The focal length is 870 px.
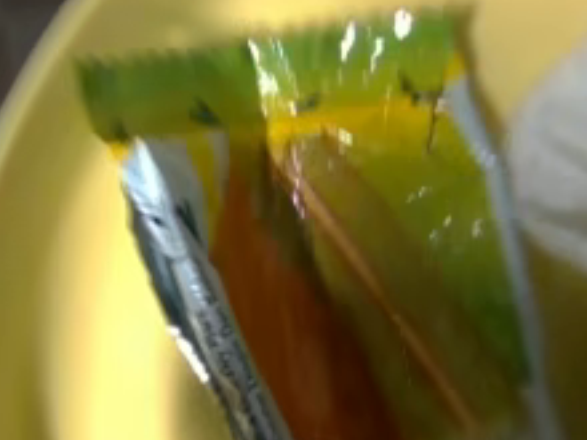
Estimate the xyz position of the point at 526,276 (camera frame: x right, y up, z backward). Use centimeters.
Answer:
(3.0, -0.7, -11.3)

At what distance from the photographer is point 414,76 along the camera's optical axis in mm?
116

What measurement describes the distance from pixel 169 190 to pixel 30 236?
0.019m

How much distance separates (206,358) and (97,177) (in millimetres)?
28

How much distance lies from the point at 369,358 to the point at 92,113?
1.89 inches

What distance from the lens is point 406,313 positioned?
0.114 m

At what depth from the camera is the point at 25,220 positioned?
10.9 cm

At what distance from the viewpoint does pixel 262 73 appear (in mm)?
115

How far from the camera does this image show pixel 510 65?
118 mm

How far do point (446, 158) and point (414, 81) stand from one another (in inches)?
0.43

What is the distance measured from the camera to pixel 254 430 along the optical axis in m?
0.113

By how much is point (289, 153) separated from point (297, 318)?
0.022 metres

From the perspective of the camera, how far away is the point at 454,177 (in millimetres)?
114

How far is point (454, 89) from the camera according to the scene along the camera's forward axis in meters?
0.116

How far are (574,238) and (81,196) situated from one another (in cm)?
6.4

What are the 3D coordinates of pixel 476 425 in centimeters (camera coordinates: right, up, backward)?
(2.2, -2.5, -10.8)

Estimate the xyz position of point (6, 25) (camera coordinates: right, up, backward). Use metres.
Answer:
(-0.043, 0.029, -0.127)

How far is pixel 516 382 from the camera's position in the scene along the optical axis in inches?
4.43
